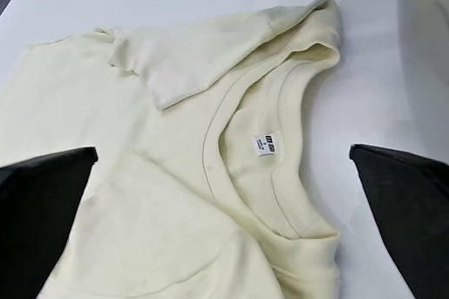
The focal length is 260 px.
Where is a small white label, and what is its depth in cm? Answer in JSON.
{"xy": [265, 145], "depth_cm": 20.4}
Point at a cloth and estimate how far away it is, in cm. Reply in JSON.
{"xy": [200, 237], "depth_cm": 19.6}
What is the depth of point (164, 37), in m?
0.308
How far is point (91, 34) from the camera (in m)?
0.372
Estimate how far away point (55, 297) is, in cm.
21.7
